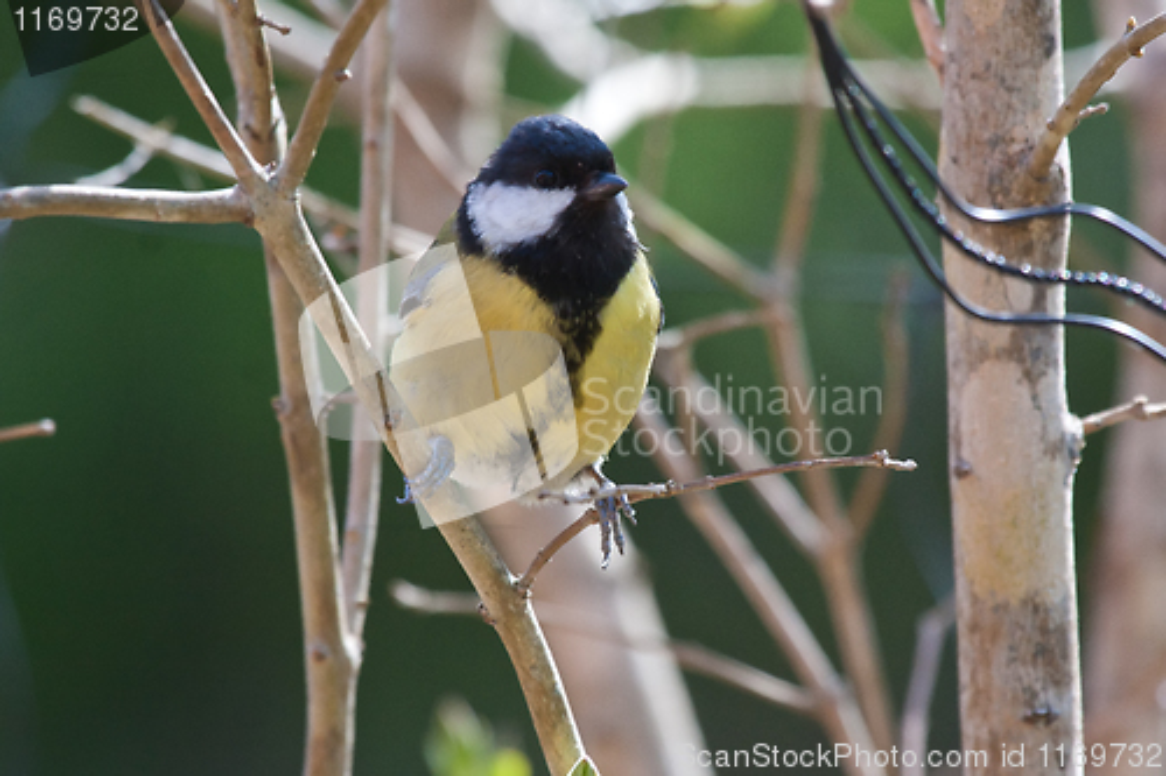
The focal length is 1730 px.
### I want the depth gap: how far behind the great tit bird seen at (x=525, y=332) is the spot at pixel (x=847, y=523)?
13.4 cm.

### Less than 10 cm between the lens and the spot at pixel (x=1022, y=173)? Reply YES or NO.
NO.

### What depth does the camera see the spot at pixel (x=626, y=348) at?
37.8 cm.

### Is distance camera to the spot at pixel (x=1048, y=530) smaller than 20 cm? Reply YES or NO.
NO.

